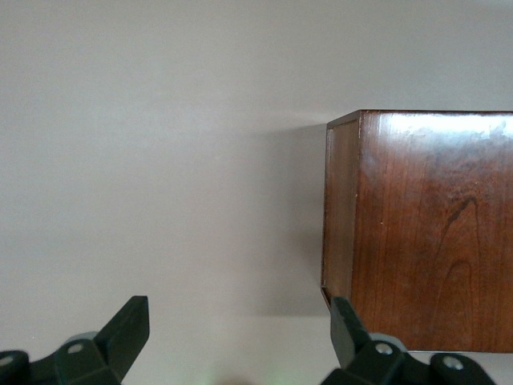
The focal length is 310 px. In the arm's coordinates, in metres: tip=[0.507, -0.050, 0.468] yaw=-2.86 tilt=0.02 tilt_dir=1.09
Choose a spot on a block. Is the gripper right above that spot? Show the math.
Block: at (418, 237)
Going straight down, the gripper lands at: (257, 202)
Offset right in the image: about 0.224 m
Offset up in the image: about -0.025 m
Image right, in the arm's axes = (cos(yaw), sin(yaw)) = (cos(-2.86), sin(-2.86)) = (-0.961, -0.278)
Image up, in the arm's axes = (-sin(yaw), cos(yaw)) = (0.278, -0.961)
Move = offset right * image right + offset up * image up = 0.224 * (-0.961, -0.278) + (-0.025) * (0.278, -0.961) = (-0.222, -0.038) m
New position = tip + move = (0.507, -0.050) + (-0.222, -0.038) = (0.285, -0.088) m
Length of the move = sqrt((-0.222)^2 + (-0.038)^2) = 0.225 m
Lined up (within 0.02 m)? 0.225 >= 0.02, so no
